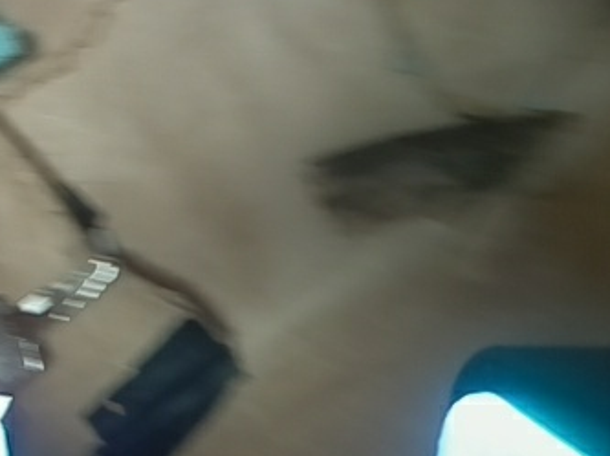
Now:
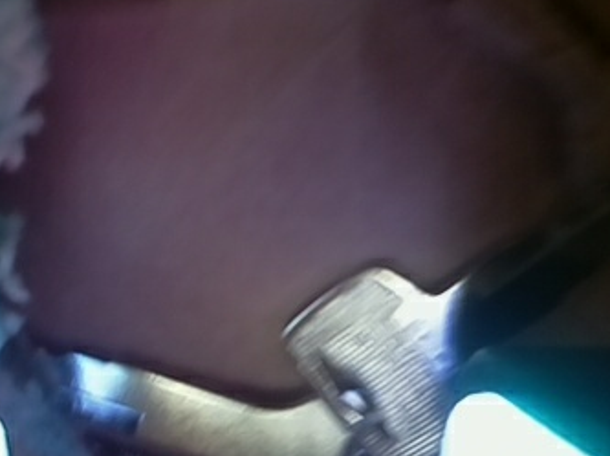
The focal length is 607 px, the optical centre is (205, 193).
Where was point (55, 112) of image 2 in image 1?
out of view
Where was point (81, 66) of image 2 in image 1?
out of view
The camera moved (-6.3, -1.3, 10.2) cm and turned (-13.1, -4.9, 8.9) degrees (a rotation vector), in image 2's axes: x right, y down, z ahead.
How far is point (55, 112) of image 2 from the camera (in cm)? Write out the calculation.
Match in image 1: out of view, so can't triangulate
Depth by eye ≈ 7.0 cm
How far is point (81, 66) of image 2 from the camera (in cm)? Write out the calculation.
Match in image 1: out of view, so can't triangulate
Depth by eye ≈ 6.8 cm
